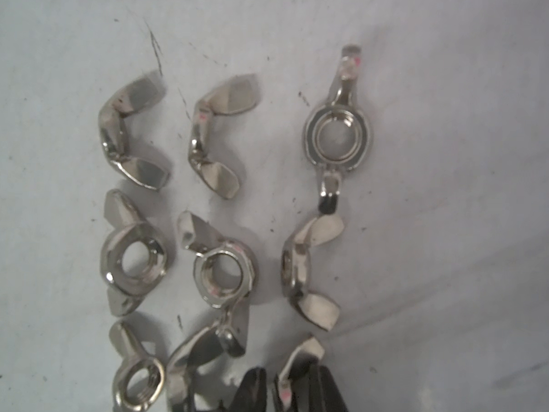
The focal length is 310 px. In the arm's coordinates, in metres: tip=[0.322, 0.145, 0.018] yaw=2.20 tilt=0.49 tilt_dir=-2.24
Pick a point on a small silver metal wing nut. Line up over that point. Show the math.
Small silver metal wing nut: at (286, 402)
Where the gripper would land: (291, 384)
Gap right in the image ≈ -0.001 m
Gap up in the image ≈ -0.003 m
Image right, in the arm's axes = (cos(yaw), sin(yaw)) = (cos(2.20), sin(2.20)) = (-0.589, 0.808)
Image up, in the arm's axes = (-sin(yaw), cos(yaw)) = (-0.808, -0.589)
Move = gap right · image right + gap up · image up = -0.001 · (-0.589, 0.808) + (-0.003) · (-0.808, -0.589) = (0.003, 0.001) m
New position = tip + move = (0.322, 0.145) + (0.003, 0.001) = (0.325, 0.146) m
Distance to move = √(0.003² + 0.001²) = 0.003 m
Lined up already (within 0.02 m)? 0.003 < 0.02, so yes
